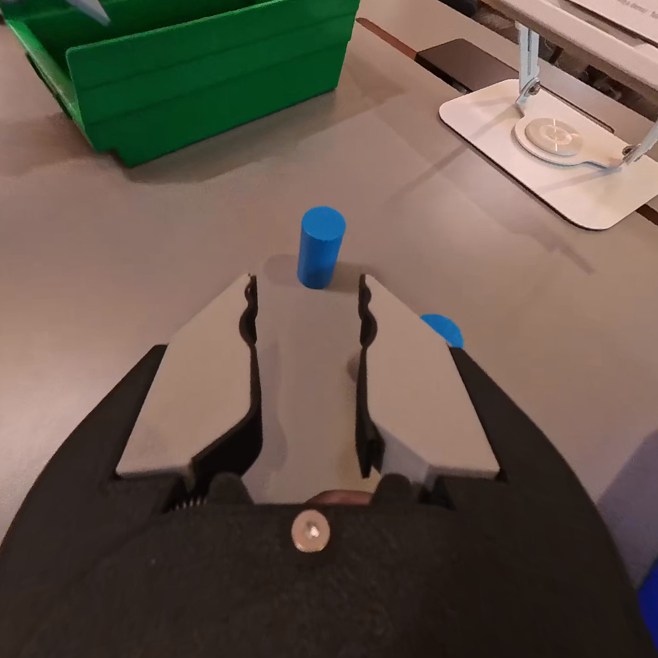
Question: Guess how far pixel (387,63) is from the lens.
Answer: Roughly 16.5 inches from the viewpoint.

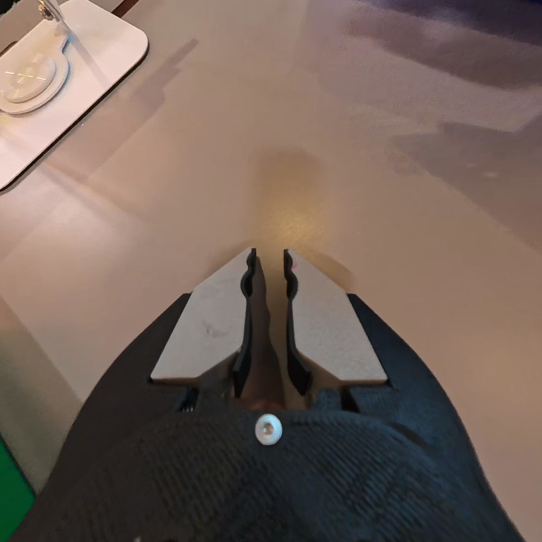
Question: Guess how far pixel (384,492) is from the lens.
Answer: Roughly 1.6 inches from the viewpoint.

